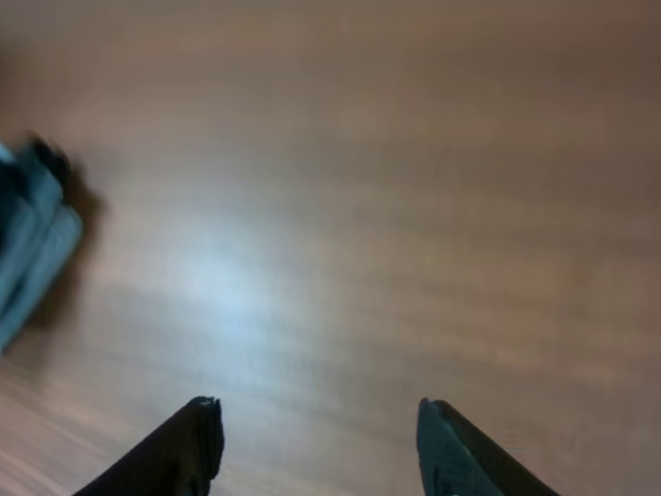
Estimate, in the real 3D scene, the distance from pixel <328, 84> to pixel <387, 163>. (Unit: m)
0.135

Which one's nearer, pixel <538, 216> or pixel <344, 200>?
pixel <538, 216>

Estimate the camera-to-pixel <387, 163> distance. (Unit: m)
0.469

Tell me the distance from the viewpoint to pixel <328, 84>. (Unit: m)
0.533

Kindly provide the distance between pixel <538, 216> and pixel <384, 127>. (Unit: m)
0.178

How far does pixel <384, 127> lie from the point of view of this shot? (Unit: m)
0.486

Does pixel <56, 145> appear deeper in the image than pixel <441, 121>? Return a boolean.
true

